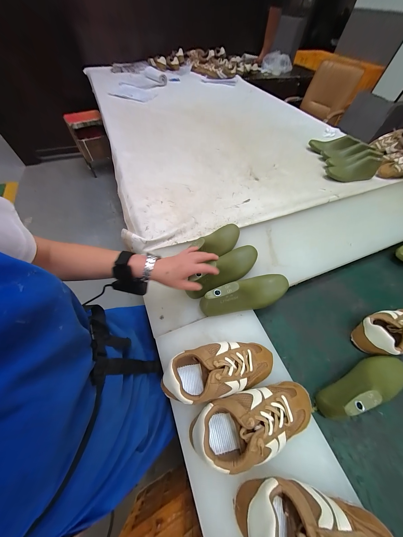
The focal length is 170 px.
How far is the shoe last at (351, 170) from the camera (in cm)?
75.4
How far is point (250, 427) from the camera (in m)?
0.255
